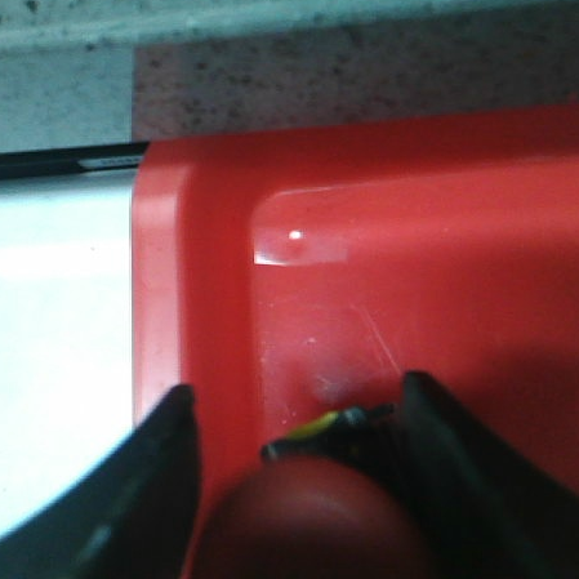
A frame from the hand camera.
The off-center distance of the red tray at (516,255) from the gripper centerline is 2.2 inches right.
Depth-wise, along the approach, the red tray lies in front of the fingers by 2.5 inches.
